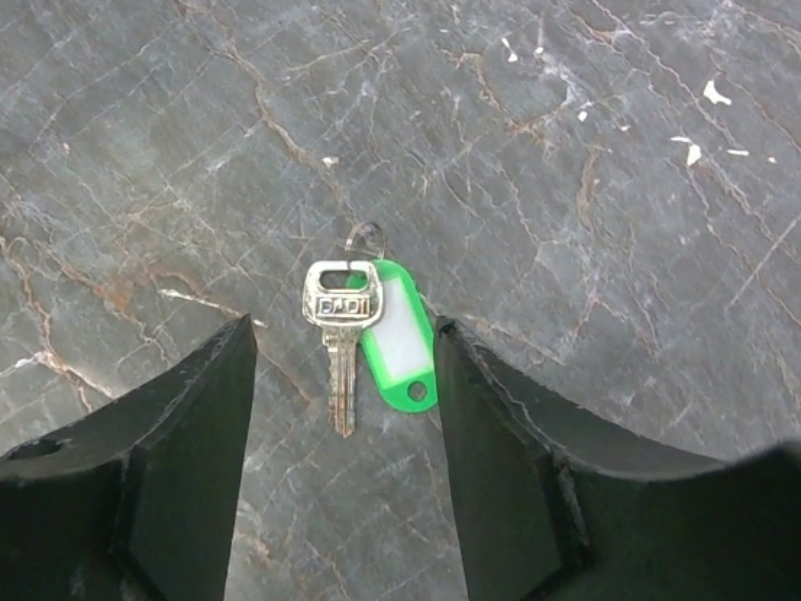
The green key seen at column 397, row 339 is positioned to the gripper's right.
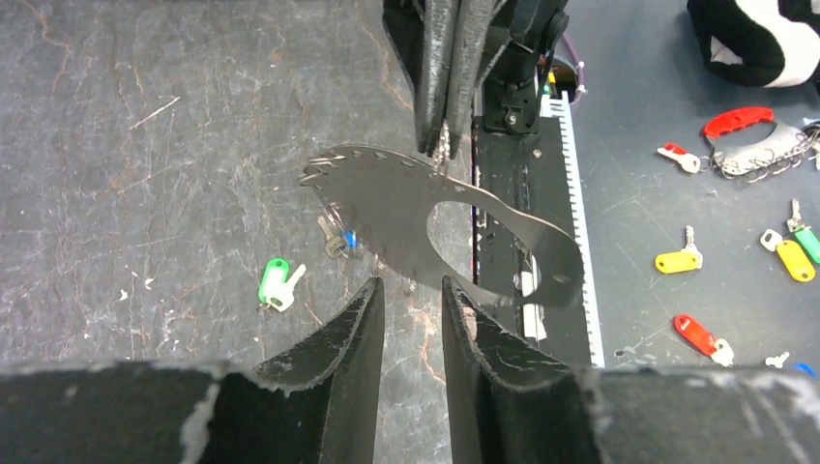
The yellow key seen at column 682, row 261 is positioned to the gripper's right.
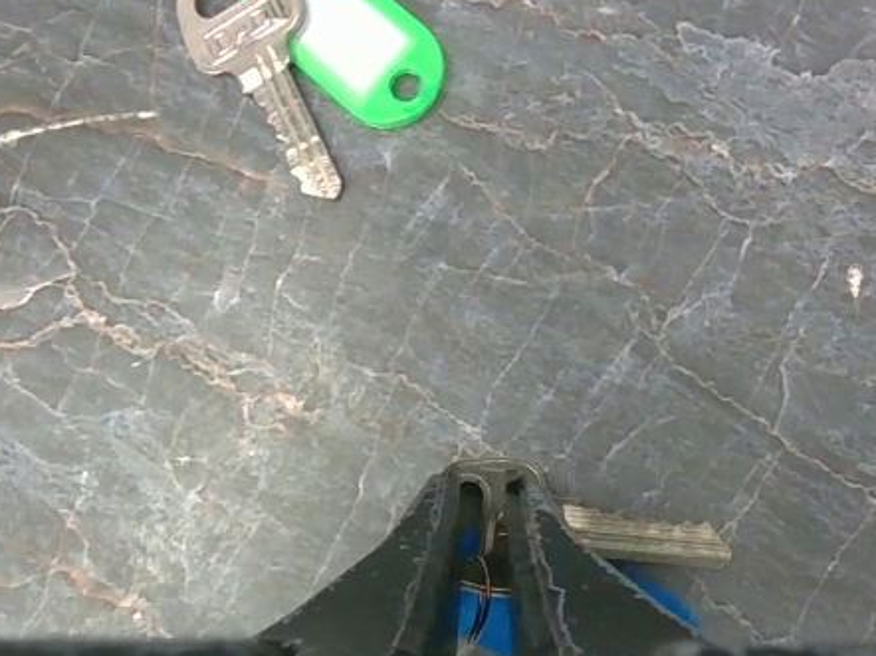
The green key seen at column 369, row 54 is positioned to the gripper's left.
